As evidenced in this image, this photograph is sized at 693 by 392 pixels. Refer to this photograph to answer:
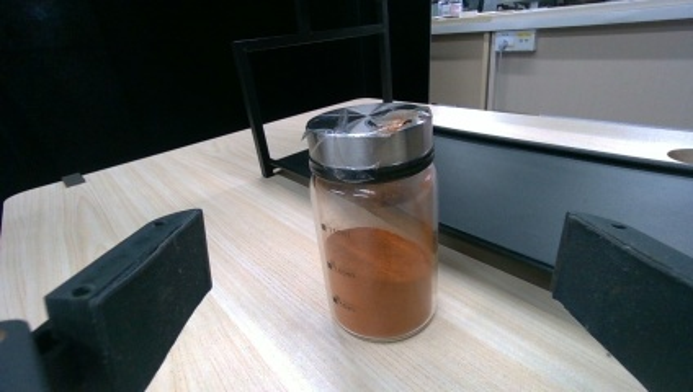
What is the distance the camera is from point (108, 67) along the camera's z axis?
1.124 m

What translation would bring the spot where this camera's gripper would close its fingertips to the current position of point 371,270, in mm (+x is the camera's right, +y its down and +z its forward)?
(3, 28, 55)

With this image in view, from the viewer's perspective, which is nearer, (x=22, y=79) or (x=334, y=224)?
(x=334, y=224)

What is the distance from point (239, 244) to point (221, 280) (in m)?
0.046

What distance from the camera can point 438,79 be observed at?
1877 mm

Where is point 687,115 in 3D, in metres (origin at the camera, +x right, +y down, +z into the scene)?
(1.189, -0.282, 1.231)

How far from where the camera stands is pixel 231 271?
0.256 m

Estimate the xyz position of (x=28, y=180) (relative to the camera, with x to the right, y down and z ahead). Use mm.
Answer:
(-979, -48, 1090)

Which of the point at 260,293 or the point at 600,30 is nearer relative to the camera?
the point at 260,293

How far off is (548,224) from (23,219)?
0.497 m

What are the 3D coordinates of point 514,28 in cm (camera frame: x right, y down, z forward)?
(71.3, -71.1, 149.6)

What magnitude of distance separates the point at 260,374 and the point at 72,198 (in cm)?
37.9

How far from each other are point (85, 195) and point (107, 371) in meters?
0.455

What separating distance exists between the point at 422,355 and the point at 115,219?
0.325 meters

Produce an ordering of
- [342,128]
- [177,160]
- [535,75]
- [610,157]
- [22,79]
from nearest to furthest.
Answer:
[342,128] < [610,157] < [177,160] < [22,79] < [535,75]

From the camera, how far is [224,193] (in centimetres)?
38.8

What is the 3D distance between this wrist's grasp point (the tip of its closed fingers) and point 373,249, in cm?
5.4

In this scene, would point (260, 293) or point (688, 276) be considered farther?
point (260, 293)

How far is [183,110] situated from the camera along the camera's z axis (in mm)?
1298

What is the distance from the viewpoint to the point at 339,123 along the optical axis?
16.4 cm

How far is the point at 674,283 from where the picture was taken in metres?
0.061

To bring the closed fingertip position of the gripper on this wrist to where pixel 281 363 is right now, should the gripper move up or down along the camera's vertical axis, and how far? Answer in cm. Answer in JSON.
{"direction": "down", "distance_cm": 7.9}

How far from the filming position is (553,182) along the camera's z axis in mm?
303

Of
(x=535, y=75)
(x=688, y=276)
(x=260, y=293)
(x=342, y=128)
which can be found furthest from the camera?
(x=535, y=75)

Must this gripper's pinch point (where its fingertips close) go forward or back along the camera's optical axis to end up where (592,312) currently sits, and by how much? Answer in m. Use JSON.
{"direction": "back", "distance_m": 0.033}

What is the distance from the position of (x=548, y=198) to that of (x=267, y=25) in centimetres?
137.9

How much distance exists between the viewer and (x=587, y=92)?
4.643 feet
